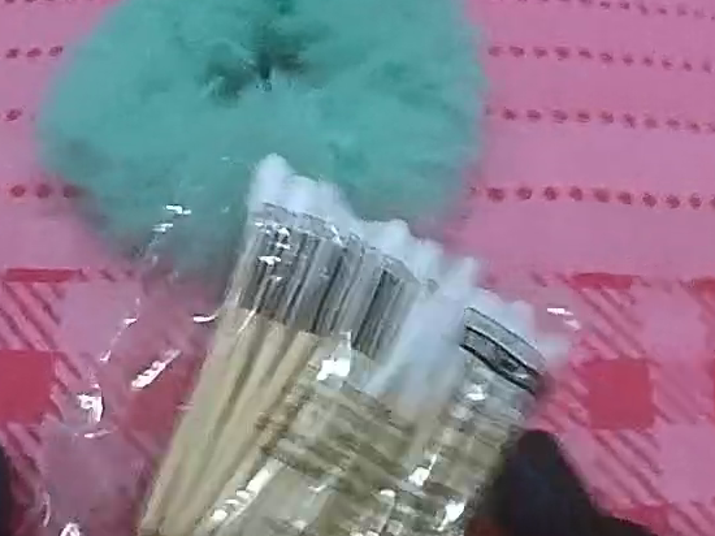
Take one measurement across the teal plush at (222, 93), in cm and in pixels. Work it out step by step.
Physical size ≈ 8.5 cm
Opposite edges: (40, 136), (474, 34)
Size in the image = √((474 − 40)² + (136 − 34)²) = 446 px
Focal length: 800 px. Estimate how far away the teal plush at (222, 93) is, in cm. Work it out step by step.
Depth = focal length × physical size / size in the image = 800 × 8.5 / 446 = 15.2 cm
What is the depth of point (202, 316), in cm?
13.9
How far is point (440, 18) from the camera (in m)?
0.149
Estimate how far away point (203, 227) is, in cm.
12.7
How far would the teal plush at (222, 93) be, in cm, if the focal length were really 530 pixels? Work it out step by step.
Depth = focal length × physical size / size in the image = 530 × 8.5 / 446 = 10.1 cm
